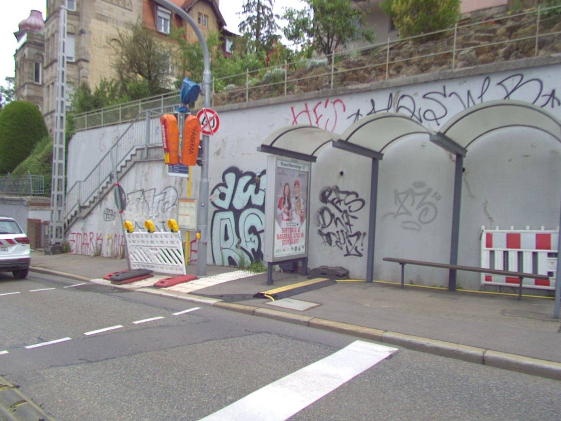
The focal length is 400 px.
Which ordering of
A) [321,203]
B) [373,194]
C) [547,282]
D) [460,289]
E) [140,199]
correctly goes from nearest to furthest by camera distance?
[547,282], [460,289], [373,194], [321,203], [140,199]

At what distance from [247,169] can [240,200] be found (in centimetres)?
81

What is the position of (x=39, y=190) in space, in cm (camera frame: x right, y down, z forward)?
(-1157, -93, 1875)

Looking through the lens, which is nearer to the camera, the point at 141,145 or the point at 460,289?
the point at 460,289

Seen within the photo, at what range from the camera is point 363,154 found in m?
8.55

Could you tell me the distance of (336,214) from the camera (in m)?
8.76

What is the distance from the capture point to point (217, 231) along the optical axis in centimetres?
1068

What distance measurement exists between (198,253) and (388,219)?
534 cm

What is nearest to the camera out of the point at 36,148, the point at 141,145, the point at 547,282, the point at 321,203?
the point at 547,282

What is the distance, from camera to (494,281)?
703cm

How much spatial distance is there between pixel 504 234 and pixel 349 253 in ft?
9.31

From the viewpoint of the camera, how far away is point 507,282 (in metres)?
6.92

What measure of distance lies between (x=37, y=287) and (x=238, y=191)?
5292 mm

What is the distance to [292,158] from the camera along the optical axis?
8249mm

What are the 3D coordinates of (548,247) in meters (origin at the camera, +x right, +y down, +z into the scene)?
(4.24, 0.58, 6.64)

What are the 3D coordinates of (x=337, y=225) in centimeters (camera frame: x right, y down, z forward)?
(120, 32, 875)

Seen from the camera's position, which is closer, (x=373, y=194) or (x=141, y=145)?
(x=373, y=194)

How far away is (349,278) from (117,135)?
41.2 ft

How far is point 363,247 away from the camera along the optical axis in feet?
27.4

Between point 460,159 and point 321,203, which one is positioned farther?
point 321,203

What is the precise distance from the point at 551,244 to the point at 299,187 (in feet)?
14.5

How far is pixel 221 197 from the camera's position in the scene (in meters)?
10.6

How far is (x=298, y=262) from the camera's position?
28.2ft
